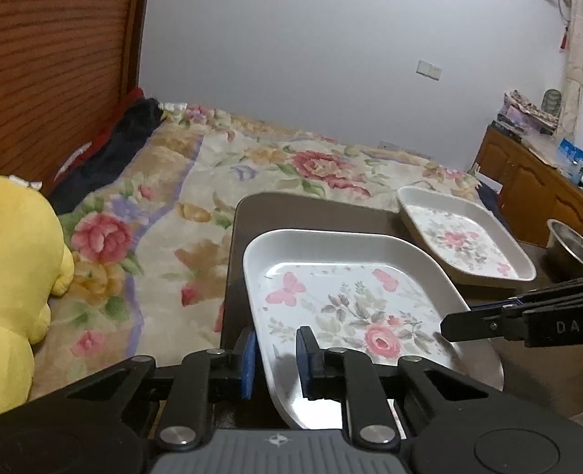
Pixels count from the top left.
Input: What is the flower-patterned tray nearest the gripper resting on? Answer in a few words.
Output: On a dark brown surface
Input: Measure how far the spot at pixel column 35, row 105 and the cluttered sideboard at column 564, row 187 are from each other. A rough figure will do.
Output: The segment joining the spot at pixel column 35, row 105 and the cluttered sideboard at column 564, row 187 has a length of 208 cm.
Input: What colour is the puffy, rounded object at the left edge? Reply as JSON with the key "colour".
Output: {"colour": "yellow"}
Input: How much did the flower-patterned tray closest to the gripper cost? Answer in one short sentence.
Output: I can't tell its price from the photo.
